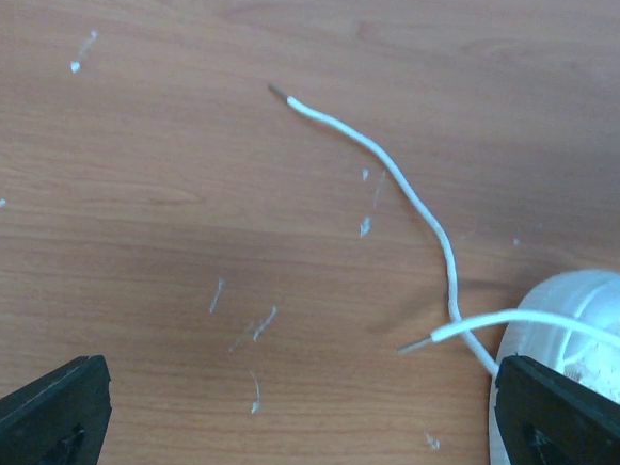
1. Can you estimate how far the point at column 590, row 45 is from the point at column 514, row 393 (inches)?
~16.5 inches
2. How much distance lies between the point at column 615, row 322 and the point at column 53, row 47, point to point (inches)?
~14.5 inches
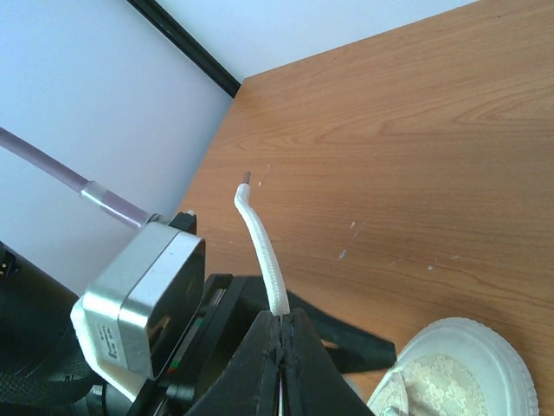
3. Can you estimate how far the point at column 93, row 139 is from the point at column 351, row 318 (inches)?
~22.5 inches
4. How much distance lies between the point at column 250, row 185 and the point at column 16, row 59, point to point (inches)?
~17.2 inches
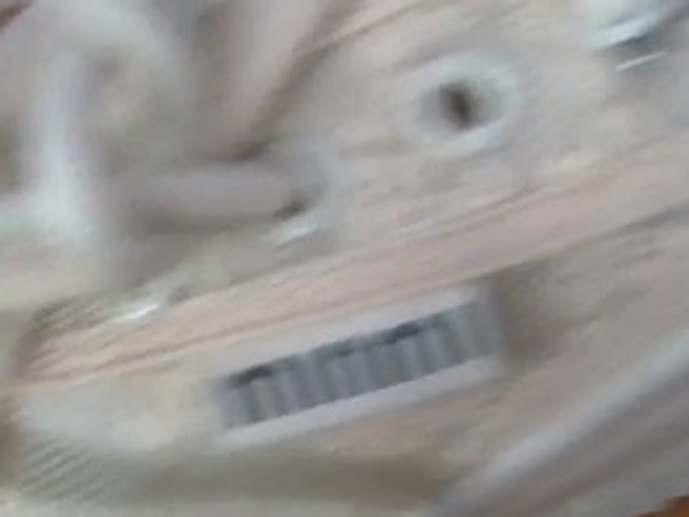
5. Can you estimate how far the point at column 580, row 184 is from the point at column 212, row 92 (inches)?
~1.3 inches
6. How much distance lies between the point at column 497, row 468 and the point at column 664, row 215, point to point (inches)?
~1.1 inches
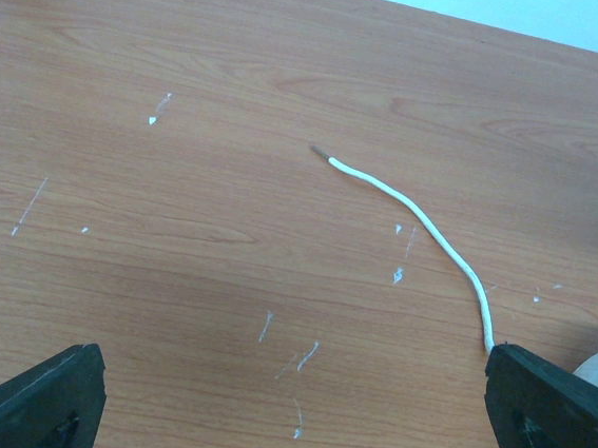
7. Can you estimate how far the point at column 285, row 294 is from the point at column 17, row 319 (inches)?
~5.9 inches
8. How much distance lies between the point at column 583, row 12 and the point at column 526, row 213, point to point (inches)?
~12.6 inches
